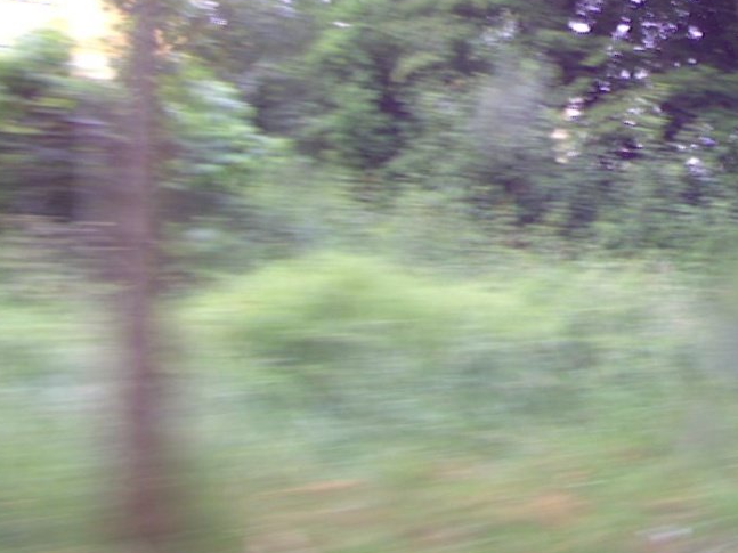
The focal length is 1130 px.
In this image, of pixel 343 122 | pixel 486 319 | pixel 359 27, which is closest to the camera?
pixel 486 319

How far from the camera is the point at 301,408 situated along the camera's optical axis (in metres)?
6.41

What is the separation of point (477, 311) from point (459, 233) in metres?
4.41

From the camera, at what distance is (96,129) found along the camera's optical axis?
10.6 meters

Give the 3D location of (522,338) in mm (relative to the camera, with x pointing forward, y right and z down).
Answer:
(7341, 1003, 387)

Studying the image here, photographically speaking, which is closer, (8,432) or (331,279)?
(8,432)

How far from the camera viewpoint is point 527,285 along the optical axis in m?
9.01

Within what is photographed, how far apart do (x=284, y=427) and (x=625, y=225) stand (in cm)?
704

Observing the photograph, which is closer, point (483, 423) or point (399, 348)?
point (483, 423)

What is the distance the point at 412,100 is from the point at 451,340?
33.2 ft

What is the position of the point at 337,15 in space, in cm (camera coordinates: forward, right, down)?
(1922, -49, -417)

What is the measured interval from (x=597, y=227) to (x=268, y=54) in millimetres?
6583

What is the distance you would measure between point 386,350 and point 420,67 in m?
12.1

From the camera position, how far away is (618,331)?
8.85 m

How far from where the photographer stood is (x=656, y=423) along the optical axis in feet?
24.7

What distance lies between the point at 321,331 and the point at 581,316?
234 cm

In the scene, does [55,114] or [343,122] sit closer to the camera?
[55,114]

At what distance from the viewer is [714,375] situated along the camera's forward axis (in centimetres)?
816

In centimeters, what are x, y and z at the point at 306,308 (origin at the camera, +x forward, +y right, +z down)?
(785, -39, 21)

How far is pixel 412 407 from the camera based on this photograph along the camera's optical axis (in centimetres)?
683

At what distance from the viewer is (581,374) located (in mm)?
8349

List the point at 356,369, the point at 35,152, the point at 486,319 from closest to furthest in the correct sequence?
the point at 356,369 < the point at 486,319 < the point at 35,152

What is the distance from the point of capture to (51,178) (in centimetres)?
1211
